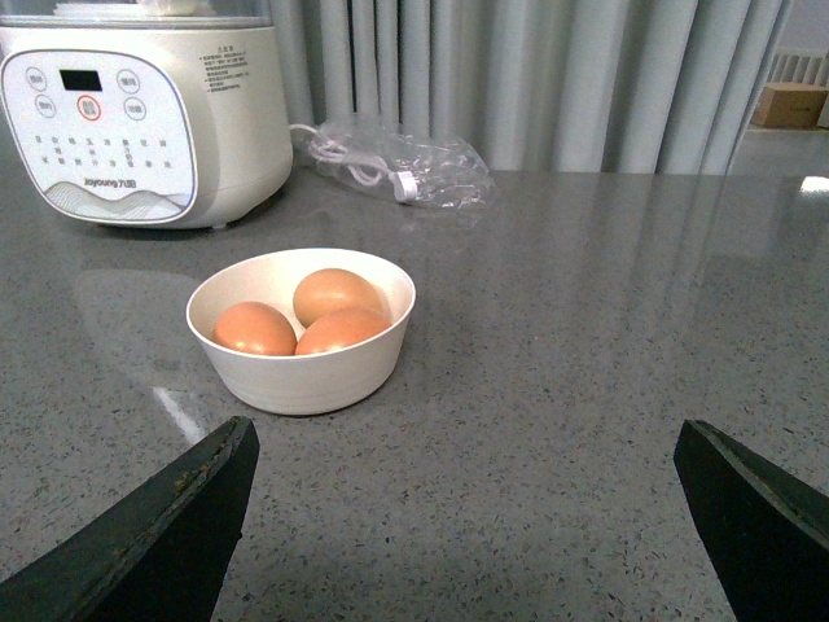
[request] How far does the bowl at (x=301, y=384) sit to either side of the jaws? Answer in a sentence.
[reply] With respect to the gripper tips, the lateral displacement of the bowl at (x=301, y=384) is 6.1 centimetres to the left.
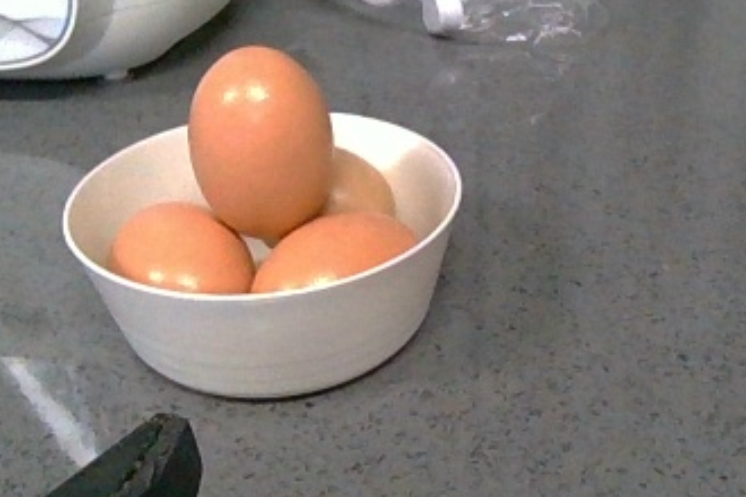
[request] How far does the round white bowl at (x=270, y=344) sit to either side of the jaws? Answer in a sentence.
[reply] With respect to the gripper tips, the lateral displacement of the round white bowl at (x=270, y=344) is 6.3 centimetres to the left.
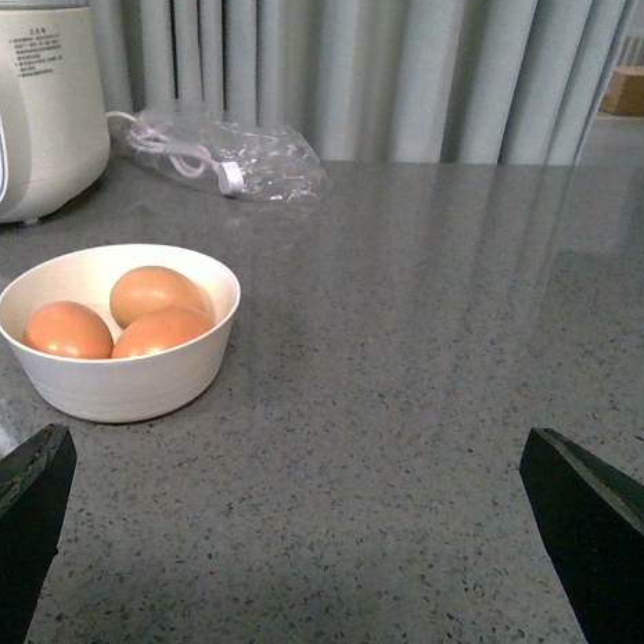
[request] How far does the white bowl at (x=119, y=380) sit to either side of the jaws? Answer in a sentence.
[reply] With respect to the gripper tips, the lateral displacement of the white bowl at (x=119, y=380) is 6.0 centimetres to the left.
